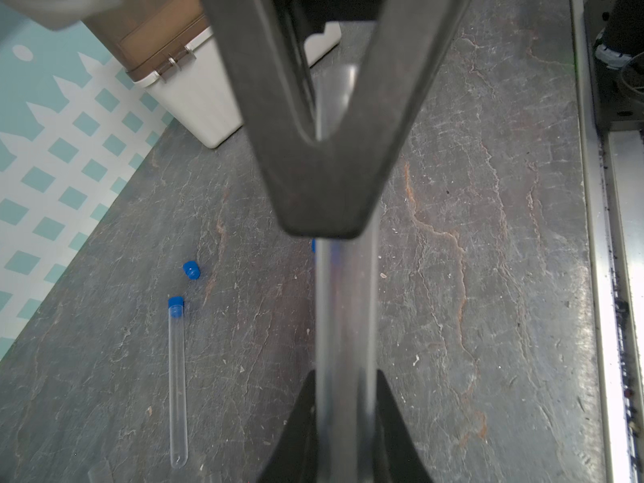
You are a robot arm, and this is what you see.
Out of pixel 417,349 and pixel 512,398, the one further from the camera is pixel 417,349.
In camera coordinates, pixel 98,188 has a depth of fifty-six centimetres.
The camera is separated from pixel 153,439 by twenty-eight centimetres.
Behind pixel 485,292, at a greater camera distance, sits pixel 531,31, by ten centimetres.
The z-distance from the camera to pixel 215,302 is thirty-three centimetres.
